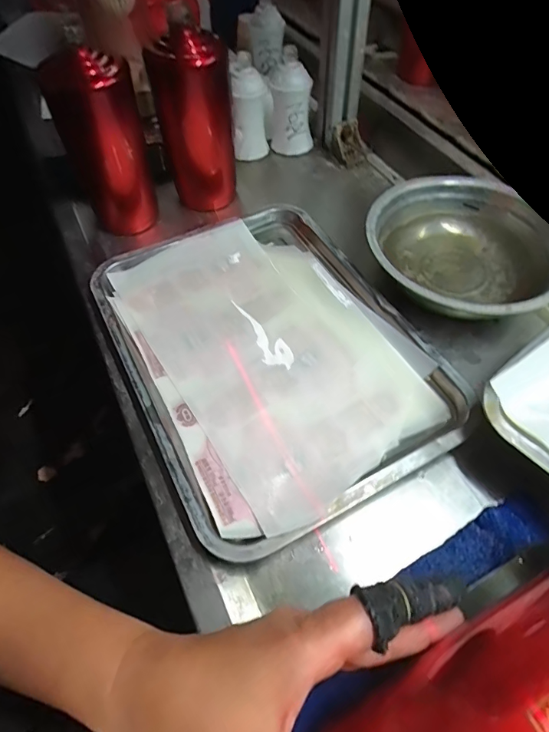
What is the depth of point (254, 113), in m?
0.548
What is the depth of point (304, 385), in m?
0.403
